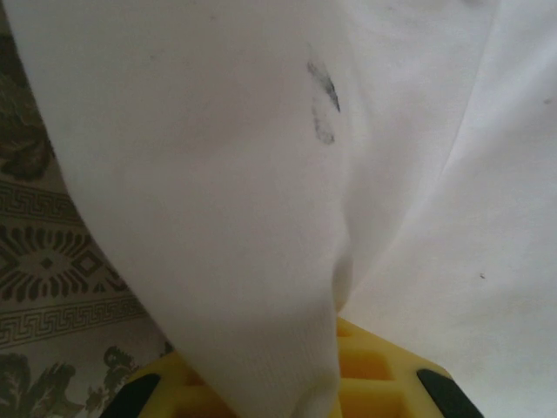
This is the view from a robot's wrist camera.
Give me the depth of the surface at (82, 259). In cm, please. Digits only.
17.4
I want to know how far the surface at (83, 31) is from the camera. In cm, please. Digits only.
6.6
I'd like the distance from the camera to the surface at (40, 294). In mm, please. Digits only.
149
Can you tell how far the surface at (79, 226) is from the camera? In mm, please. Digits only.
173
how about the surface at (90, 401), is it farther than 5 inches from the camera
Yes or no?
Yes.
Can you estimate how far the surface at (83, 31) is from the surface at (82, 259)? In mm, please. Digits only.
139
